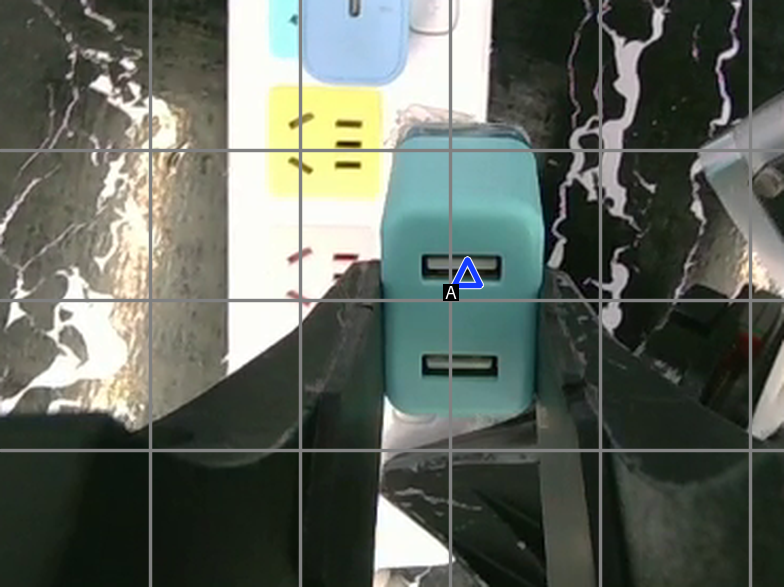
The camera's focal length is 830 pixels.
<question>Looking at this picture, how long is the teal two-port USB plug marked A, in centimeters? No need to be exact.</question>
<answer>It's 5 cm long.</answer>
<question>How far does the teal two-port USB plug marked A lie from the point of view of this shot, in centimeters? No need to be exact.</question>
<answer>That's 13 cm.</answer>
